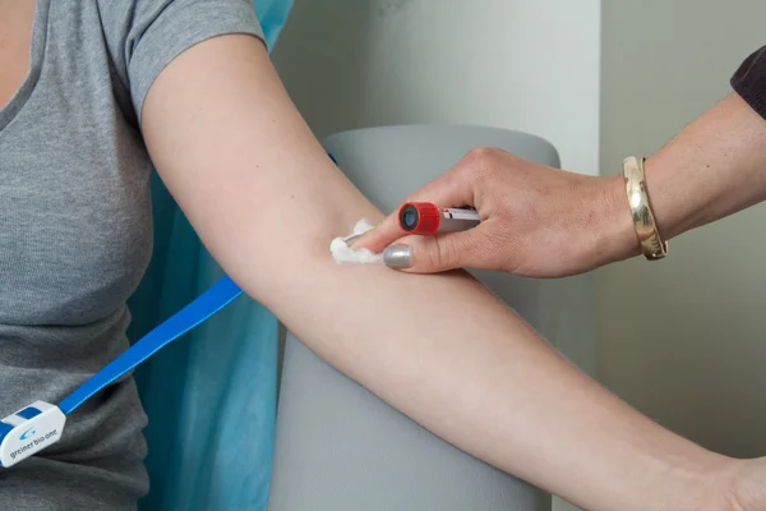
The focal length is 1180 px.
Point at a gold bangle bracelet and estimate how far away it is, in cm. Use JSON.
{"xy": [642, 210], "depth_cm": 70.7}
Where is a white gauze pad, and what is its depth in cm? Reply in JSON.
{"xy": [350, 254], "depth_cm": 69.3}
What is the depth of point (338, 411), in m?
0.683
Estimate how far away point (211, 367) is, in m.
0.913
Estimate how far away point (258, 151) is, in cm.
71.3
